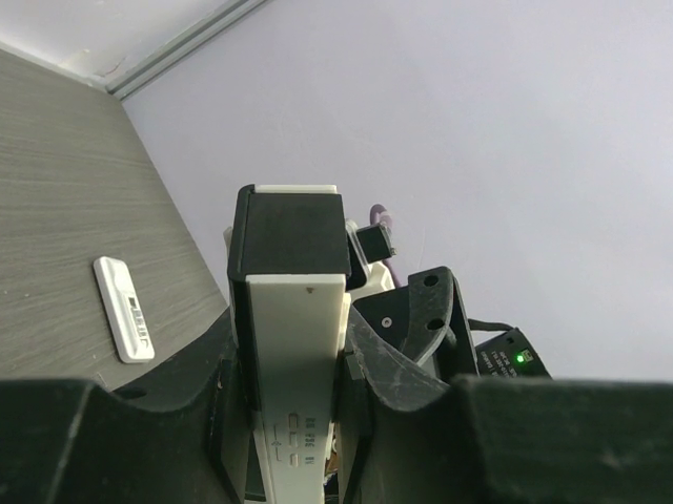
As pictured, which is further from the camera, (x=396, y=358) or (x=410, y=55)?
(x=410, y=55)

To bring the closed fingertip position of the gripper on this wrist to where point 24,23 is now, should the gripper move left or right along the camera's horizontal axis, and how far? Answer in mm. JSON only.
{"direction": "left", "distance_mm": 409}

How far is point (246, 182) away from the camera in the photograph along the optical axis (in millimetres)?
829

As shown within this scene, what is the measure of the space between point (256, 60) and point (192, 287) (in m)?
0.424

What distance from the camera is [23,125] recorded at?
1.716ft

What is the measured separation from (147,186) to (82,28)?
254 mm

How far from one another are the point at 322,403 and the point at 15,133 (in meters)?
0.568

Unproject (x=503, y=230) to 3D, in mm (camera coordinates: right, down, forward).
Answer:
(282, -37, 798)

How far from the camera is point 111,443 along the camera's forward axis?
39mm

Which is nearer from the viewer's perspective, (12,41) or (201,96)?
(12,41)

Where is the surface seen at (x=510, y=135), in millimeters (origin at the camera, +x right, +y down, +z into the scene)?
(290, -195, 786)

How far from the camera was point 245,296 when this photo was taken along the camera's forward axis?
85 mm

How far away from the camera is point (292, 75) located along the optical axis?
80.9 cm

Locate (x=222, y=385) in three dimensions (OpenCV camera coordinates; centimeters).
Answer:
(-2.1, 2.4, 8.0)

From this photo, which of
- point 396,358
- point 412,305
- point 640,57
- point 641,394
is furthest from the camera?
point 640,57

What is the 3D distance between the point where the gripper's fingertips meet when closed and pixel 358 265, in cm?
14.0

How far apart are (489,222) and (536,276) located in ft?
0.400

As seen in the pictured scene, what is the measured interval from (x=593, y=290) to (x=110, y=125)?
0.858m

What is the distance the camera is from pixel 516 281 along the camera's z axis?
0.802 meters

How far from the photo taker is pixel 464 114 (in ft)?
2.592

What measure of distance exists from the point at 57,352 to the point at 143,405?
16.69 inches

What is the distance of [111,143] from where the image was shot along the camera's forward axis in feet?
2.323

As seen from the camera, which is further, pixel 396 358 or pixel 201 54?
pixel 201 54

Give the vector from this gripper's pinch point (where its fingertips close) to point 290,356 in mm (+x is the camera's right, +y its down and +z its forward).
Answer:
(5, 4, -51)

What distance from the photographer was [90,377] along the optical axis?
0.435 m

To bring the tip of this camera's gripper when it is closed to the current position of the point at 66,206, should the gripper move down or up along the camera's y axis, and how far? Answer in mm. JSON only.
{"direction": "up", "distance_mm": 75}

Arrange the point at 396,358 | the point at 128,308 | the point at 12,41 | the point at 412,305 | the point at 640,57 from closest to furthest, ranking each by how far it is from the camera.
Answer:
the point at 396,358, the point at 412,305, the point at 128,308, the point at 12,41, the point at 640,57
